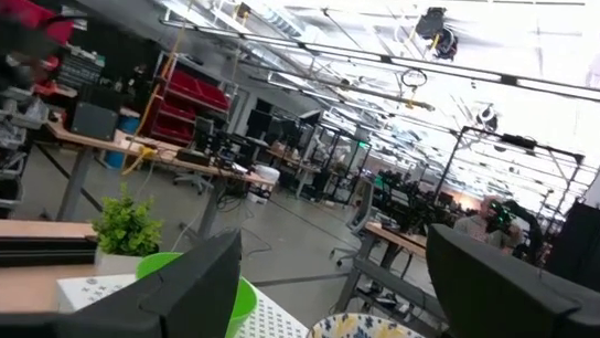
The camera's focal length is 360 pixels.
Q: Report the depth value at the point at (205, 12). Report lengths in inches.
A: 203.3
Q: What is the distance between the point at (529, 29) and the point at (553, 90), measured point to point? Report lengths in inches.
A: 25.9
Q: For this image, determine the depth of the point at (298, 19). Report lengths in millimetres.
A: 5105
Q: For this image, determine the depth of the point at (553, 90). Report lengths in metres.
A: 2.838
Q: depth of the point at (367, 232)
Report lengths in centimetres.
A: 268.1
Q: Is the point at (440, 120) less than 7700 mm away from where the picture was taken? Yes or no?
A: yes
